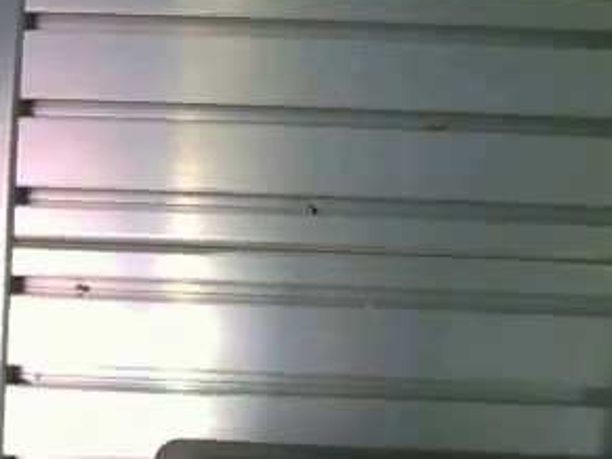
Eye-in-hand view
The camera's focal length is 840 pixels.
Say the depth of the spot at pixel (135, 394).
14 in.

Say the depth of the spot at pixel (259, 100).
15 in.

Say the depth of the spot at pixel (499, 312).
15 in.

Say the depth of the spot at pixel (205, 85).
15 in.

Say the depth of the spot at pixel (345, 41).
15 in.

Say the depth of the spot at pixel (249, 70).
15 in.

